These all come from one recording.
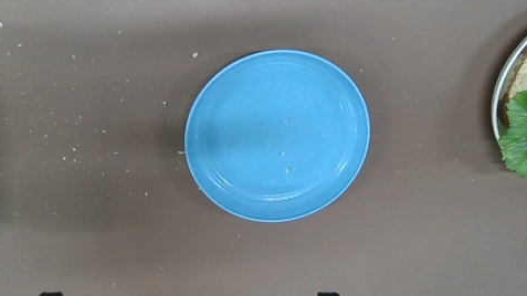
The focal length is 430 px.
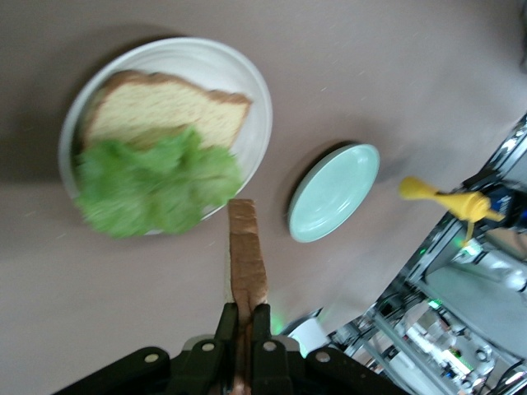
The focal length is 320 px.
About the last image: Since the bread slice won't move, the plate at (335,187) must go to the left in the image to meet it.
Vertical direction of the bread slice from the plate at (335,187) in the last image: up
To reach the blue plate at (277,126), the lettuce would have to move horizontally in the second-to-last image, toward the left.
